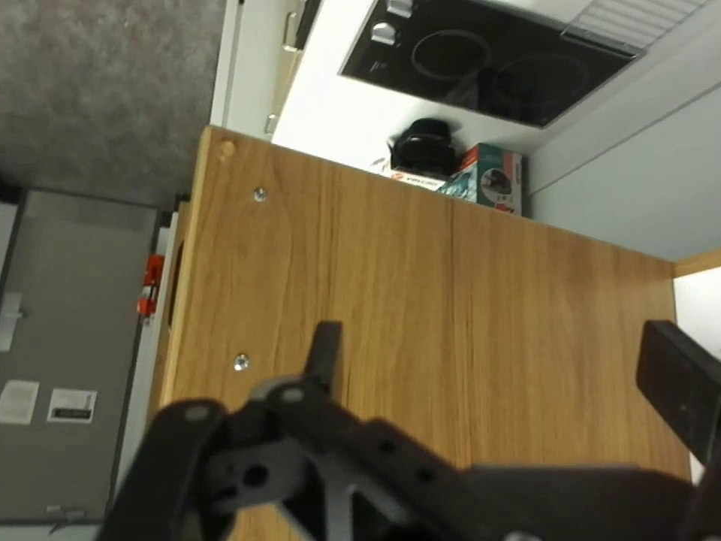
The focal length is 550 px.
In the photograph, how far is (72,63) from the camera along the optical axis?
3.275m

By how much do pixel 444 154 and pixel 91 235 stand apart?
13.927ft

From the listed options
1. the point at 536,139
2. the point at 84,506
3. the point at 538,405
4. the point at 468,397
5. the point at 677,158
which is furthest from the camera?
the point at 84,506

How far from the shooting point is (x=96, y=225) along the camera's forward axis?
4.847m

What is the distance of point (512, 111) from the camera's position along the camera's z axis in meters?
1.252

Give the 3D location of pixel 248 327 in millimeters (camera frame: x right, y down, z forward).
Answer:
(-70, 36, 349)

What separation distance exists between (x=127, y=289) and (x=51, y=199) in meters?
1.000

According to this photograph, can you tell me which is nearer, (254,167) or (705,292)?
(254,167)

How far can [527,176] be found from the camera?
4.640 ft

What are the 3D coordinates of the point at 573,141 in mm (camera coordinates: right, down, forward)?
(490, -297, 1252)

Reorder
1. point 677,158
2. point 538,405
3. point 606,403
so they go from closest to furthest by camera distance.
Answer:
point 538,405, point 606,403, point 677,158

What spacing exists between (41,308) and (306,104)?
13.421 ft

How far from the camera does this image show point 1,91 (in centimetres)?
359.4

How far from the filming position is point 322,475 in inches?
3.85

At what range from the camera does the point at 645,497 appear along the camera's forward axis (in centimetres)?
8.7

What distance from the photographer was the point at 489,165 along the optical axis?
137.1cm

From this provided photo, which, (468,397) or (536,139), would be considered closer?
(468,397)

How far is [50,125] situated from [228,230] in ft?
14.016

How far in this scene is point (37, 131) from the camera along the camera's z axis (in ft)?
13.274

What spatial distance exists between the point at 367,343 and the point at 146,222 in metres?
5.034

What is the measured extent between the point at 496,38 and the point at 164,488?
3.510ft

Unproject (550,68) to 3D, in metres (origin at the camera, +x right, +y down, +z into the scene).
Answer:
(0.378, -0.402, 1.085)

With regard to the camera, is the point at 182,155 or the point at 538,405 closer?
the point at 538,405
